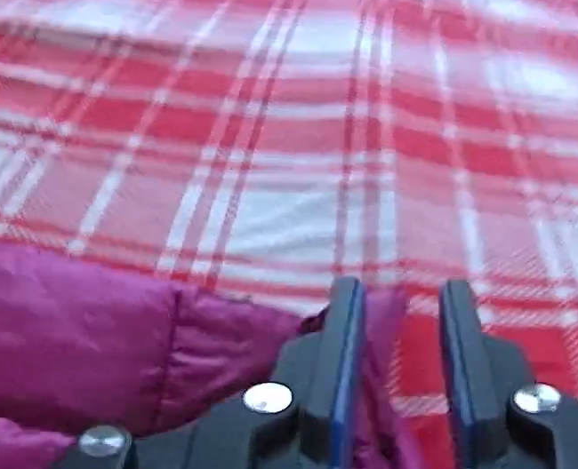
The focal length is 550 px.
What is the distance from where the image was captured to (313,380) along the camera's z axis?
0.299 feet

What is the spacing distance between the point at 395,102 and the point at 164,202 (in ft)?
0.47

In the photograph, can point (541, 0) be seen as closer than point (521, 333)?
No

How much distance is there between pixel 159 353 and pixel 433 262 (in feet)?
0.37

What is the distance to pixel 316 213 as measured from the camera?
22.9 centimetres

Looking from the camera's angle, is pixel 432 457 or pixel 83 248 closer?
pixel 432 457

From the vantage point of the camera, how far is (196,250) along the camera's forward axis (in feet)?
0.70

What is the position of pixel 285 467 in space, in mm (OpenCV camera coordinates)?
(-2, 35, 76)

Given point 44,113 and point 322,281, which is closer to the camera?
point 322,281

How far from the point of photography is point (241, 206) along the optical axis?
23.1 centimetres

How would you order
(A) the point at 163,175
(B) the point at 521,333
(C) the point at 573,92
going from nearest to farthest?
(B) the point at 521,333 → (A) the point at 163,175 → (C) the point at 573,92

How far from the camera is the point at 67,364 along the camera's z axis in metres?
0.15

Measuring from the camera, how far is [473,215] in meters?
0.23

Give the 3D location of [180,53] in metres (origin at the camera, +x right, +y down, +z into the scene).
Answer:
(-0.069, -0.108, 0.316)

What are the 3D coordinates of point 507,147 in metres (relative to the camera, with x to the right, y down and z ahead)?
(0.118, -0.046, 0.274)

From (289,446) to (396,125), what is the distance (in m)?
0.23

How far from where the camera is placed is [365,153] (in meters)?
0.26

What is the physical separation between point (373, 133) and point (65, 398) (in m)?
0.20

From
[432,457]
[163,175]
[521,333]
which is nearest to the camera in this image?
[432,457]

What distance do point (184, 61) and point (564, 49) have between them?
0.30 m

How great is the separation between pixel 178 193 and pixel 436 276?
0.11 metres

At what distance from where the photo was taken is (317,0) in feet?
1.30

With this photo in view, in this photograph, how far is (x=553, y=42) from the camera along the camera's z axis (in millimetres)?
391
